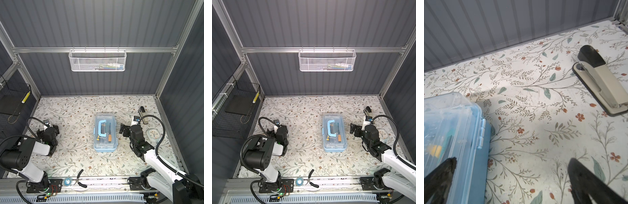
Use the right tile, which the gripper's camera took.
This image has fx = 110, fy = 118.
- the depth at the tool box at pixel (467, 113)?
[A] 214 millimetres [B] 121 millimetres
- [A]
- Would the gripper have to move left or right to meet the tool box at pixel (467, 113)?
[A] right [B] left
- [B]
